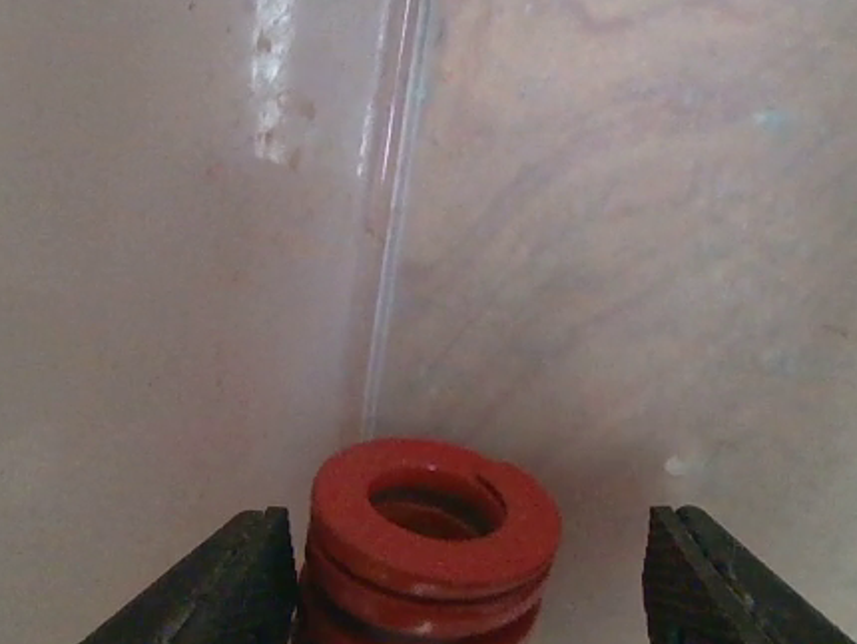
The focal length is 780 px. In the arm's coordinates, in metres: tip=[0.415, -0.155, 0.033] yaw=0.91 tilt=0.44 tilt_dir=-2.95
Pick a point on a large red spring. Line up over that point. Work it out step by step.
Large red spring: pixel (429, 581)
Going straight down, the gripper lands at: (465, 542)
Error right in the picture ≈ 0.003 m
Error up in the picture ≈ 0.005 m (measured in the arm's xy plane; from this camera angle, the point appears below the landing spot)
Picture right, in the arm's axes = (cos(yaw), sin(yaw)) = (cos(0.91), sin(0.91)) = (0.614, 0.790)
Picture up, in the arm's axes = (-sin(yaw), cos(yaw)) = (-0.790, 0.614)
Move = error right × picture right + error up × picture up = 0.003 × (0.614, 0.790) + 0.005 × (-0.790, 0.614) = (-0.002, 0.005) m
New position = tip + move = (0.415, -0.155) + (-0.002, 0.005) = (0.413, -0.150) m
Length of the move = √((-0.002)² + 0.005²) = 0.005 m
Lined up before moving (within 0.02 m)? 0.005 < 0.02, so yes
